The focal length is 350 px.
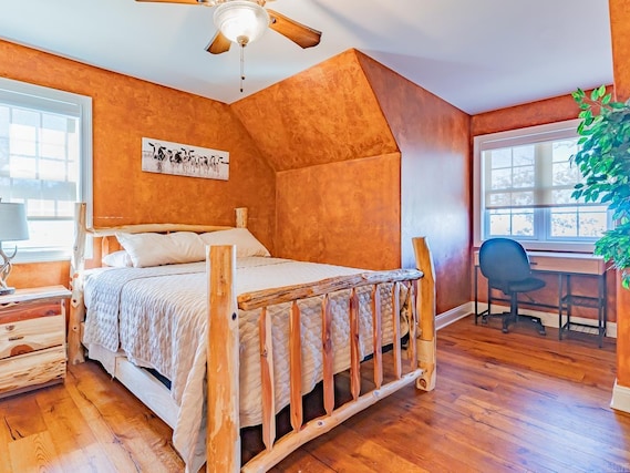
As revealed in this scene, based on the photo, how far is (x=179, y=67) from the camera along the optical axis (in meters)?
2.92

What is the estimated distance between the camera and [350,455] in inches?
65.5

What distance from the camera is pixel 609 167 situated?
1633 mm

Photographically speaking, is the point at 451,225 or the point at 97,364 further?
the point at 451,225

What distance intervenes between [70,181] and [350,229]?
2561mm

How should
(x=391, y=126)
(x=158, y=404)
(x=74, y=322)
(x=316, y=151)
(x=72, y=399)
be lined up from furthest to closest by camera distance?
(x=316, y=151)
(x=391, y=126)
(x=74, y=322)
(x=72, y=399)
(x=158, y=404)

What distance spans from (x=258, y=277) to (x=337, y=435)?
40.0 inches

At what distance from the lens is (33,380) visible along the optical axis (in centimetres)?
215

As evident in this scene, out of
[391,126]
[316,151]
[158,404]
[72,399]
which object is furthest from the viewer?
[316,151]

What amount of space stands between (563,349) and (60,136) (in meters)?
4.66

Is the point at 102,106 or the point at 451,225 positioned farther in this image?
the point at 451,225

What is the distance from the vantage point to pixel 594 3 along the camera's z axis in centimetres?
221

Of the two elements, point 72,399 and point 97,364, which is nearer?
point 72,399

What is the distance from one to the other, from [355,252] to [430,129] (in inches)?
58.9

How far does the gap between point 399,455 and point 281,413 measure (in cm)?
66

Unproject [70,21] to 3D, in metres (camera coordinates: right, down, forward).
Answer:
(-1.63, -1.43, 2.23)

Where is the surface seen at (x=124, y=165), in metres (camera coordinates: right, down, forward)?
(-1.72, -0.64, 3.05)

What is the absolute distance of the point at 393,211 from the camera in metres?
3.27

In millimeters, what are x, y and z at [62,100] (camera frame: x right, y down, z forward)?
(-2021, -1090, 2680)

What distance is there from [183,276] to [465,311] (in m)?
3.43

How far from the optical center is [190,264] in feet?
9.67

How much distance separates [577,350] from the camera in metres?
3.11

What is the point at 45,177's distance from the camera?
2.66 m
